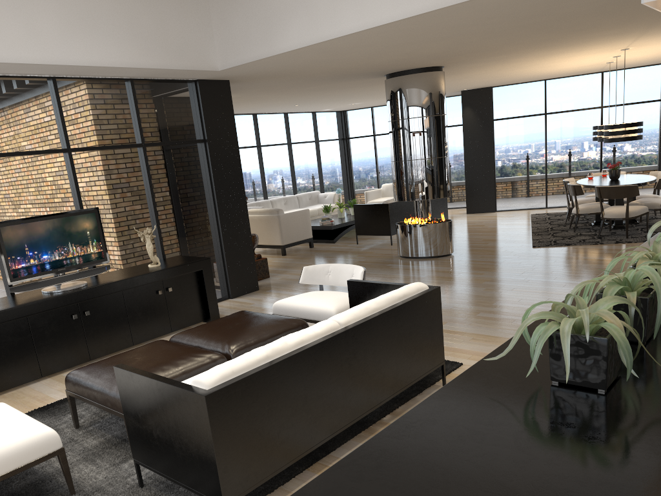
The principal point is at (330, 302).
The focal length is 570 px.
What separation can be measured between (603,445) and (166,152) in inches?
252

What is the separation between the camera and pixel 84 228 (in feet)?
18.3

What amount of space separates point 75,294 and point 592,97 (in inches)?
438

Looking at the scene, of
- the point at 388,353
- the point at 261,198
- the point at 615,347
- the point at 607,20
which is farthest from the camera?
the point at 261,198

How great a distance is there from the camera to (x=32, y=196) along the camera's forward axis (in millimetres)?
5645

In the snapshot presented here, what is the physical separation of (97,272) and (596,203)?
25.8ft

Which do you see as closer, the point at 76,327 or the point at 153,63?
the point at 76,327

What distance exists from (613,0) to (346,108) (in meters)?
9.86

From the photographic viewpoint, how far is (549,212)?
39.8 ft

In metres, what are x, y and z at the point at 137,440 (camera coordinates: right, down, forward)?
(-1.04, 0.75, 3.09)

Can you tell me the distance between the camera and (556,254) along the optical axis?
8089mm

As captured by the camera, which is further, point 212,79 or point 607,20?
point 212,79

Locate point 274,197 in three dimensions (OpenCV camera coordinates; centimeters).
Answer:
(-133, -248, 1340)

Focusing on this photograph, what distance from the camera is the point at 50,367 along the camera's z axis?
5.23 meters

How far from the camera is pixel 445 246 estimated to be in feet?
28.5

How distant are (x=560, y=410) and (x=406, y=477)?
46 cm

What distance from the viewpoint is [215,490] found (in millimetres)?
2673

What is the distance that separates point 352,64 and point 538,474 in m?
6.76

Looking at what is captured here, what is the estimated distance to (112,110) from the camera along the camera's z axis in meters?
6.18

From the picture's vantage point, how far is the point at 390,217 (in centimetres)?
1014

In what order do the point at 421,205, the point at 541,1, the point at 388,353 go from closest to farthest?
the point at 388,353, the point at 541,1, the point at 421,205

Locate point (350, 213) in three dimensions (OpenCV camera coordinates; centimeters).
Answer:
(46, -200, 1279)
